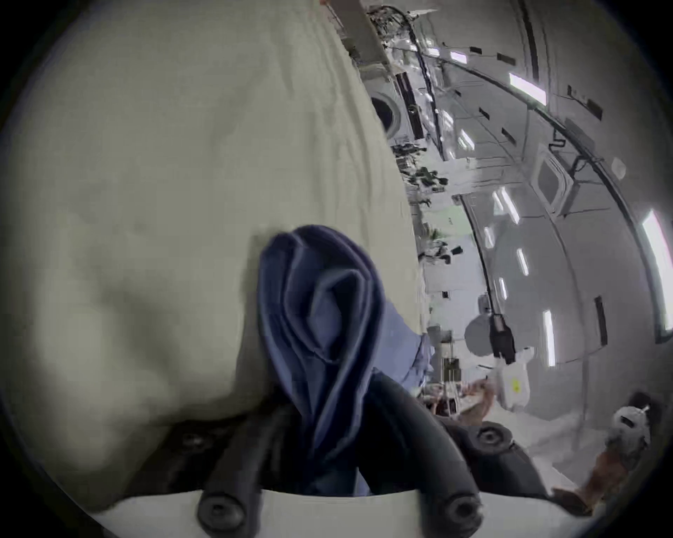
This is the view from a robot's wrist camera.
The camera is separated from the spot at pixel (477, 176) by 538.7 centimetres.
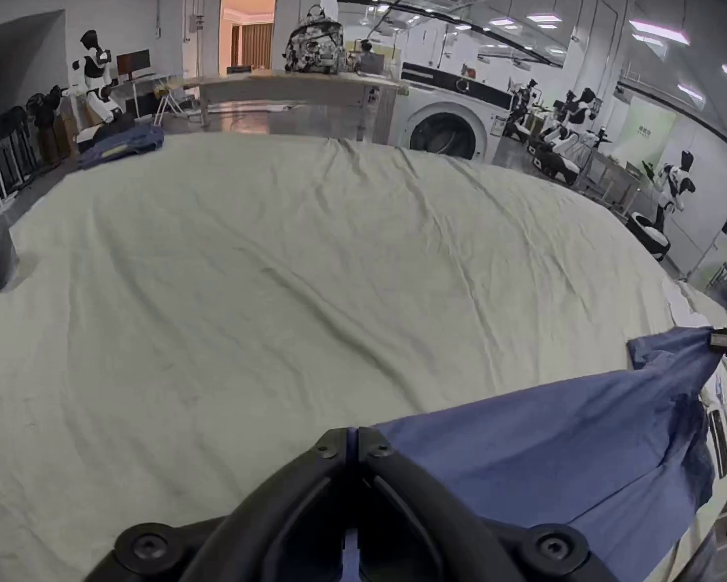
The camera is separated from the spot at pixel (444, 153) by 133.9 centimetres.
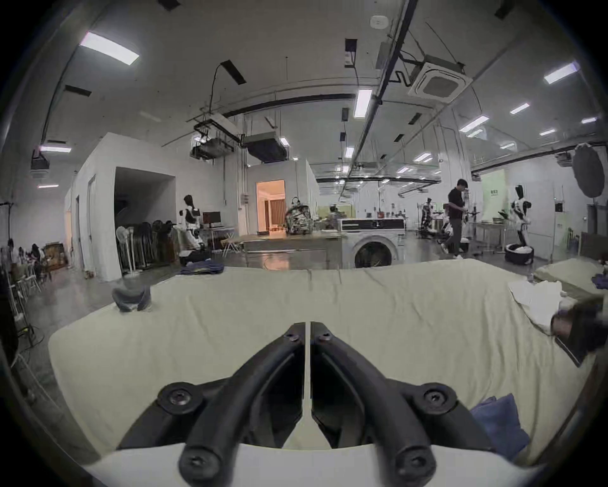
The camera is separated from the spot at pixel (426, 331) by 37.3 centimetres.
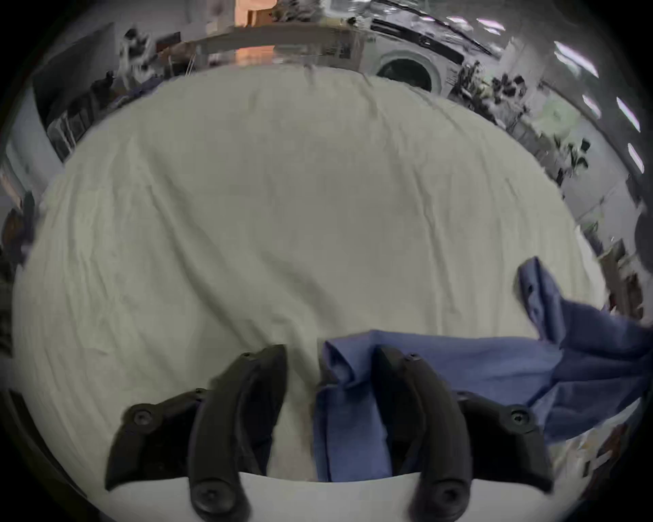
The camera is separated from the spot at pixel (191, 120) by 16.6 centimetres.
